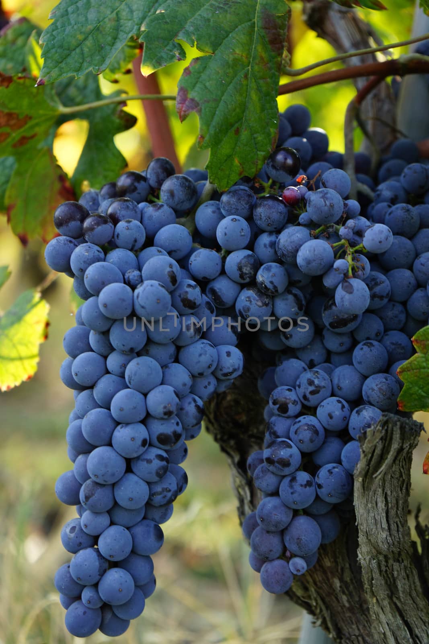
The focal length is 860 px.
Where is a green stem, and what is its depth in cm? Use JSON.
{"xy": [113, 100], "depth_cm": 43.2}
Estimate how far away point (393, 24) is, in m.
0.604
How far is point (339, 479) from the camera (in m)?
0.349
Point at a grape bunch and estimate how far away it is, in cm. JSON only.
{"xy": [129, 388], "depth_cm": 33.8}
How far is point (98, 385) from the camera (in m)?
0.339
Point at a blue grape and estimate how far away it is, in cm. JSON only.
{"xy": [88, 566], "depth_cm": 33.1}
